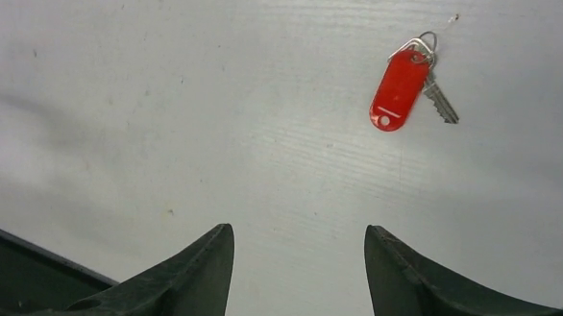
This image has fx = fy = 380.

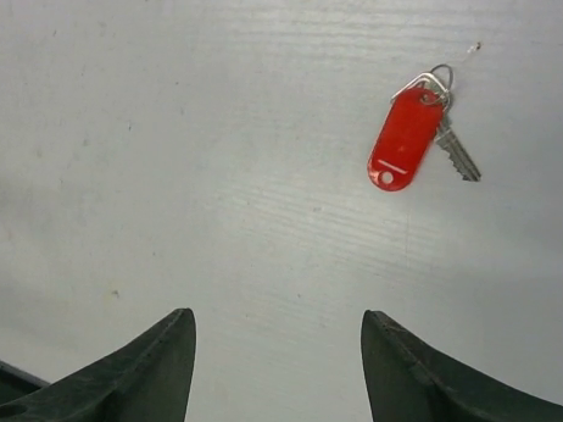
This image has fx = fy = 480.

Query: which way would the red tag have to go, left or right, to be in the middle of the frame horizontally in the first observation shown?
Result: Left.
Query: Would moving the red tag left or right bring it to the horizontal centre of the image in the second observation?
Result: Left.
